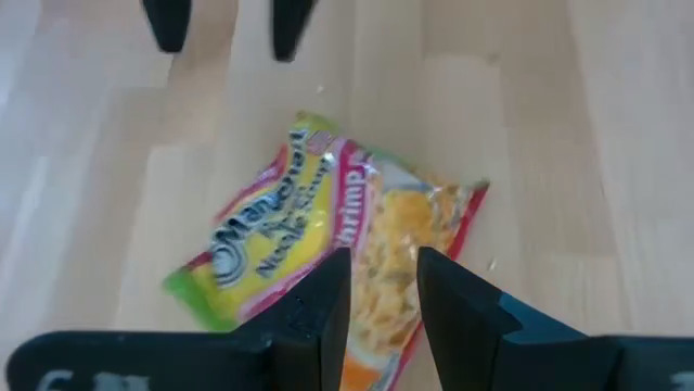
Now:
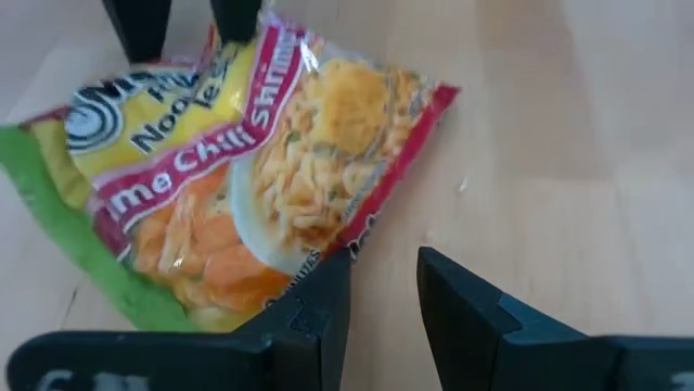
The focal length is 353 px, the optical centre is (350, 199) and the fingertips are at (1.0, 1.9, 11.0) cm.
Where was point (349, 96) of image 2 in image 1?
[405, 222]
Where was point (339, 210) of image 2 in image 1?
[409, 319]
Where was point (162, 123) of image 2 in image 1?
[273, 256]
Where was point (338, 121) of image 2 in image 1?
[399, 247]
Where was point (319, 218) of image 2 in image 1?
[394, 326]
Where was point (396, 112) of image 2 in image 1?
[441, 229]
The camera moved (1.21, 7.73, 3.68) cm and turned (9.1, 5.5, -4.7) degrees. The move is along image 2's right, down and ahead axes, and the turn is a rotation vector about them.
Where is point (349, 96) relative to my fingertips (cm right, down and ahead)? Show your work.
Match in image 1: (405, 222)
Lens distortion: small
Corrected for the turn = (405, 222) rotated by (-9.1, -5.5, 4.7) degrees = (367, 282)
Parallax in y = 282 - 96 = 186 px
Pixels from centre = 282 - 199 = 83 px
Depth = (focal length * move down - pixels from centre * move ahead) / parallax = (353 * 7.73 - 83 * 3.68) / 186 = (2728.69 - 305.44) / 186 = 2423.25 / 186 = 13.0 cm
Right of the camera = (x - centre x) * depth / focal length = (349 - 350) * 13.0 / 353 = 0.0 cm
Down from the camera = (y - centre y) * depth / focal length = (96 - 199) * 13.0 / 353 = -3.8 cm
Offset = (right, down, depth) - fingertips = (0.0, -3.8, 13.0) - (1.0, 1.9, 11.0) = (-1.0, -5.7, 2.0) cm
Would closing now pinch that exact spot? no
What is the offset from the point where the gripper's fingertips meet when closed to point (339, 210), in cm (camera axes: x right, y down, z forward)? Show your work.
Match in image 1: (409, 319)
Lens distortion: small
Corrected for the turn = (409, 319) rotated by (-9.1, -5.5, 4.7) degrees = (365, 387)
Parallax in y = 387 - 210 = 177 px
Pixels from centre = 387 - 199 = 188 px
Depth = (focal length * move down - pixels from centre * move ahead) / parallax = (353 * 7.73 - 188 * 3.68) / 177 = (2728.69 - 691.84) / 177 = 2036.85 / 177 = 11.5 cm
Right of the camera = (x - centre x) * depth / focal length = (339 - 350) * 11.5 / 353 = -0.4 cm
Down from the camera = (y - centre y) * depth / focal length = (210 - 199) * 11.5 / 353 = 0.4 cm
Offset = (right, down, depth) - fingertips = (-0.4, 0.4, 11.5) - (1.0, 1.9, 11.0) = (-1.4, -1.5, 0.5) cm
Would closing now pinch that exact spot? maybe
